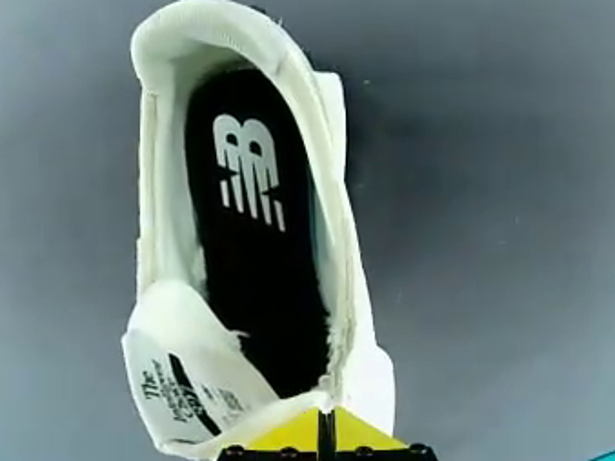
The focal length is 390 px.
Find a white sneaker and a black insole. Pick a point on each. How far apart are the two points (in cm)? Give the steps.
White sneaker: at (252, 334), depth ≈ 19.3 cm
Black insole: at (248, 170), depth ≈ 17.7 cm
Difference in the image plane ≈ 8.1 cm
Depth difference = 19.3 − 17.7 = 1.6 cm
Distance = √(difference in the image plane² + depth difference²) = √(8.1² + 1.6²) = 8.3 cm
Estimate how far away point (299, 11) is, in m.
0.196
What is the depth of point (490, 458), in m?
0.248
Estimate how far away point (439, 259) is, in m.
0.222
